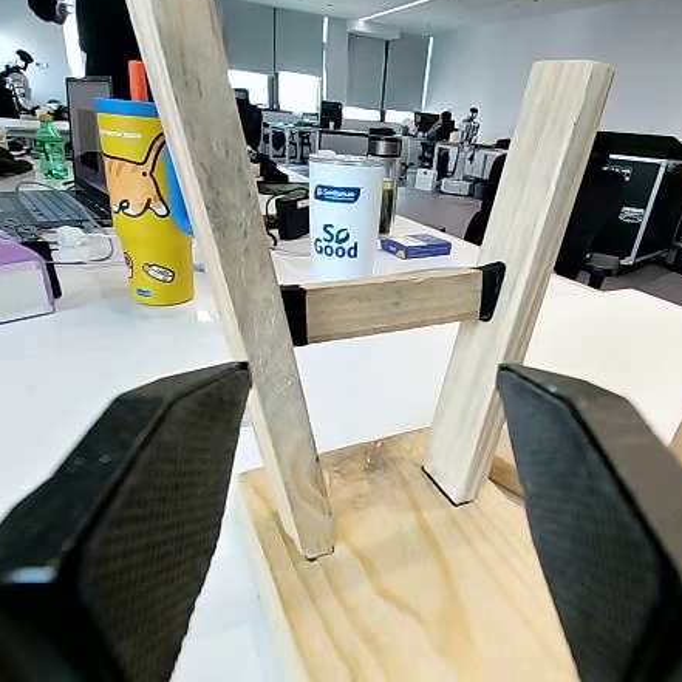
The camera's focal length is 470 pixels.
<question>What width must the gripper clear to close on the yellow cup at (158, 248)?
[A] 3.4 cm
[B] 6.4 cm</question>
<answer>[B]</answer>
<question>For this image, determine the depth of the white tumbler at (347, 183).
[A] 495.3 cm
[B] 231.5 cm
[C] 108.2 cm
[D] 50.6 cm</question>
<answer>[D]</answer>
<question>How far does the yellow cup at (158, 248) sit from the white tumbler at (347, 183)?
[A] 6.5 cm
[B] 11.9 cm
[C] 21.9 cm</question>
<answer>[C]</answer>
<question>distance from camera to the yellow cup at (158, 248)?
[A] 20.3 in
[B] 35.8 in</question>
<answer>[A]</answer>
